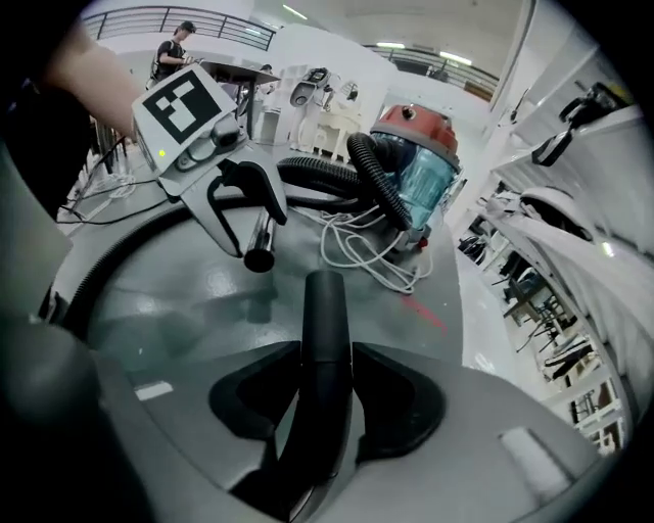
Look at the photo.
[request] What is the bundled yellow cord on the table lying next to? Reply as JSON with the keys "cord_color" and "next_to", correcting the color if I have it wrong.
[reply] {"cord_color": "white, not yellow", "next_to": "a vacuum-like machine with a red top and a clear bluish container"}
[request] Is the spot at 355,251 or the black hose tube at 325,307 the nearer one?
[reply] The black hose tube at 325,307, by the look of it.
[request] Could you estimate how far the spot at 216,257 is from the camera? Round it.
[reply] The spot at 216,257 sits about 11 in away.
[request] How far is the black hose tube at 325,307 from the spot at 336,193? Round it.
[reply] Just about 9 in.
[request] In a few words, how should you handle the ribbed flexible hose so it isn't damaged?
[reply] Grip it gently and avoid kinking it.
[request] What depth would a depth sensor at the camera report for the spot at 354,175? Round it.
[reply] The spot at 354,175 sits about 9 in away.
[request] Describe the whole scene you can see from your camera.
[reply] You are looking down at a grey tabletop in a bright, white-walled indoor space, with dark gripper jaws closed around a black tube in the foreground. On the table are a vacuum-like machine, a ribbed hose and a loose cord, with another hand-held gripper carrying a checkered marker on the left. A person stands in the background, and cluttered white shelving is visible to the right.
